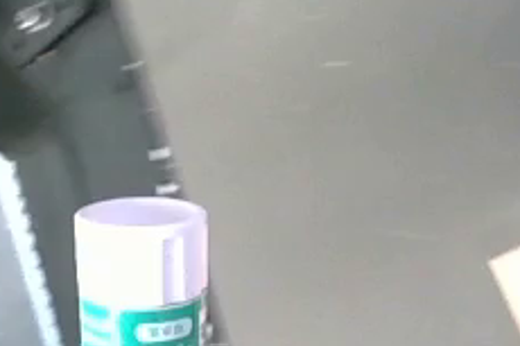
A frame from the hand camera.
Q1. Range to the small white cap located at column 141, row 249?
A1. About 5.0 inches.

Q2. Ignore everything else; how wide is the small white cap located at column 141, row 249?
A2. About 0.8 inches.

